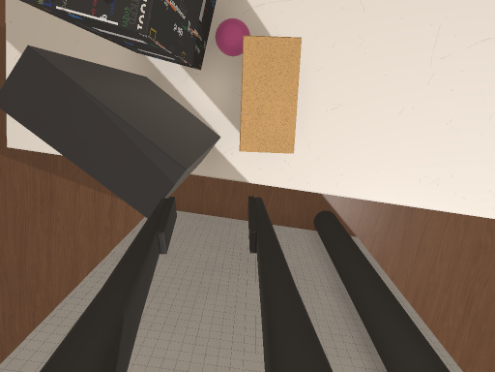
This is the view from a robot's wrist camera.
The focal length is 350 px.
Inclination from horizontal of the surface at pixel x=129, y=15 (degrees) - 0°
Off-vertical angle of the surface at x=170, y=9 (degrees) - 0°
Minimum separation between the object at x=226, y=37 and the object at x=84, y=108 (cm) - 8 cm
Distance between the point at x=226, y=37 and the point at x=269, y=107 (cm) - 13 cm
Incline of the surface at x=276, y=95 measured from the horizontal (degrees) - 0°
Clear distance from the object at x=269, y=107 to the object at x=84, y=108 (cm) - 3 cm
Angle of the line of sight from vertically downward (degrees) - 13°
